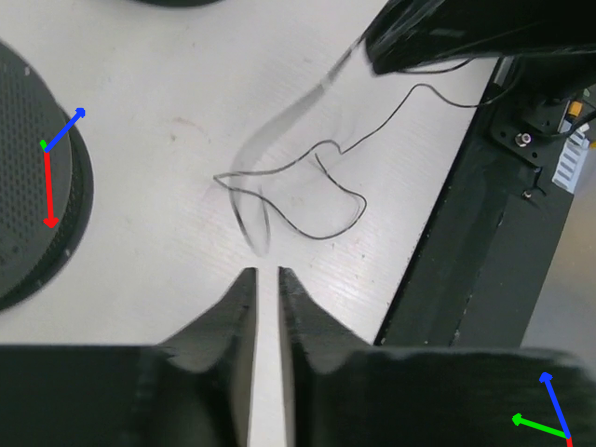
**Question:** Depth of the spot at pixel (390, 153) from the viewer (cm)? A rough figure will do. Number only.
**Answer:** 39

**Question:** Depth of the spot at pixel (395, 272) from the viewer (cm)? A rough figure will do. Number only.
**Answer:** 37

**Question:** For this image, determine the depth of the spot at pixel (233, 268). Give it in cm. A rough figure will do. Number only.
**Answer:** 33

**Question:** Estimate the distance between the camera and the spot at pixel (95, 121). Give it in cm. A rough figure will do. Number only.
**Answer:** 31

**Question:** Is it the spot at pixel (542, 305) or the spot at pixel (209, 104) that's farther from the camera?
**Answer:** spot at pixel (542, 305)

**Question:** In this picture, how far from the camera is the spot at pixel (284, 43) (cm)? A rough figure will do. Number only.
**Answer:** 37

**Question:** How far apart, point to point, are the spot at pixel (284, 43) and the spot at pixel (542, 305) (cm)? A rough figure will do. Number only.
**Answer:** 36

